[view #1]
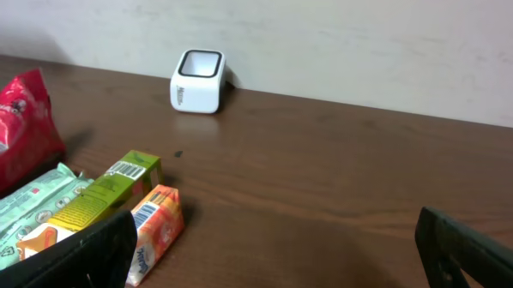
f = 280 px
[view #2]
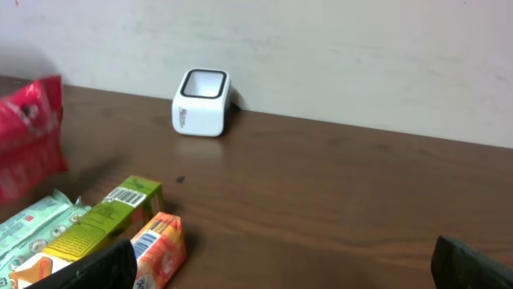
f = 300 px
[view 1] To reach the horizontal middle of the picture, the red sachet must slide right.
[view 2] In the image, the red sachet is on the left.
